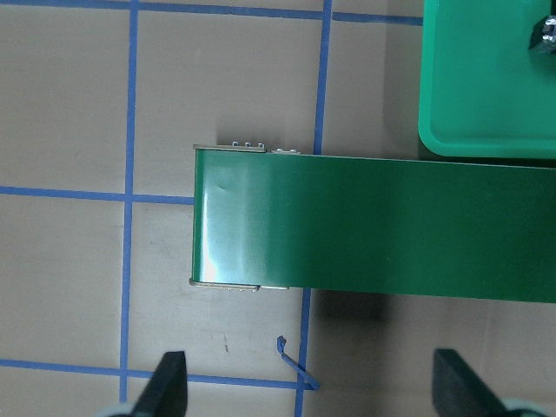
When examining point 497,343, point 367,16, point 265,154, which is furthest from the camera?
point 497,343

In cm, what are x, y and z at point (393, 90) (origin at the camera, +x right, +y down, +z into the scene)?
(13.9, -14.6, 50.2)

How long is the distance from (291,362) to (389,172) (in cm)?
28.2

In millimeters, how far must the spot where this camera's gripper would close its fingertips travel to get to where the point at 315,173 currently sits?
297

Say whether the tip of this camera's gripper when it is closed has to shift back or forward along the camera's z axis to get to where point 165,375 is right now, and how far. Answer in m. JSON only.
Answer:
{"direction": "back", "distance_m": 0.036}

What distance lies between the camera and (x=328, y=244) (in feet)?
1.467

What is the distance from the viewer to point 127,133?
51.5cm

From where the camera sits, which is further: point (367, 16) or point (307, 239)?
point (367, 16)

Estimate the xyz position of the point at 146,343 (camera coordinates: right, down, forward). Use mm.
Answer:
(-182, 182, 540)

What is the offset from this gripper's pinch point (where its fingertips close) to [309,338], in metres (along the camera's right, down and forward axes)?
(0.025, 0.114, 0.372)

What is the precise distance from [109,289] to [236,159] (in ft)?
0.850

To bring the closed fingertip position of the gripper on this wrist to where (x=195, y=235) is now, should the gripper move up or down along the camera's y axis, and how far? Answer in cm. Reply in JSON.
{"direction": "up", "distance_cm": 2.7}

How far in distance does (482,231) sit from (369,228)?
0.124m

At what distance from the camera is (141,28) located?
503mm

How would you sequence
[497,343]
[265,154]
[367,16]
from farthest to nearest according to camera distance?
[497,343] → [367,16] → [265,154]

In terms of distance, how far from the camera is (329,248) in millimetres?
447

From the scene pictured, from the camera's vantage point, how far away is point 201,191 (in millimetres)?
446

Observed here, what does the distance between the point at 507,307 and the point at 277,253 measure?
318mm

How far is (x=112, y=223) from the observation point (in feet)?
1.726

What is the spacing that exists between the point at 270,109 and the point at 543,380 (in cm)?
50.5

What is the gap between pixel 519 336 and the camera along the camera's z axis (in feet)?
1.724

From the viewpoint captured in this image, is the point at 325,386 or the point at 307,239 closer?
the point at 307,239

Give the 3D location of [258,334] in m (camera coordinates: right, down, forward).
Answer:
(-0.031, 0.168, 0.534)

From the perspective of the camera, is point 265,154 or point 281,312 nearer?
point 265,154

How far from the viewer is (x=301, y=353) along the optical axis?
1.752 feet

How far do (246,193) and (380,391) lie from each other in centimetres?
32.6

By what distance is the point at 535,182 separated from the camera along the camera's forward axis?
0.437 meters
